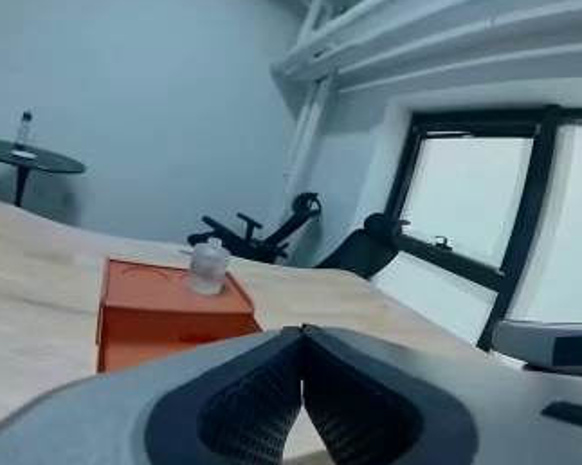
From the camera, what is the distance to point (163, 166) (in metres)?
2.098

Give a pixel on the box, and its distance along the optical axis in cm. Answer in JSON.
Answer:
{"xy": [173, 305], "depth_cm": 40.0}

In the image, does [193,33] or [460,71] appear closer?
[460,71]

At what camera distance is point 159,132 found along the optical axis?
1.997m

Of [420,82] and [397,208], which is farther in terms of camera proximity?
[397,208]

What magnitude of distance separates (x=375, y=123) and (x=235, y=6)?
1.675 meters

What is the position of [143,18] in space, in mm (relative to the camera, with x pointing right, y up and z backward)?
(-1206, 1678, -1627)

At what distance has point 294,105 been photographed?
244.7 centimetres

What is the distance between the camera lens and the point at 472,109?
52.37 inches

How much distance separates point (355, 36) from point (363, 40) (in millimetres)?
109

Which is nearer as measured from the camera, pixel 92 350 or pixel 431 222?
pixel 92 350

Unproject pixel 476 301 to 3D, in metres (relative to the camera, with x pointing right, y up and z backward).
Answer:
(0.947, -0.381, -1.252)

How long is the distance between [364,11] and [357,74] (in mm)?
800

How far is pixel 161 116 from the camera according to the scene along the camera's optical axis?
196.2cm

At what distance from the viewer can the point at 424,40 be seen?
3.967 ft

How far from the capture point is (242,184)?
2.448 meters

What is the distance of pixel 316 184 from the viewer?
221.1 cm

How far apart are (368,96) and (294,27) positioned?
3.847ft
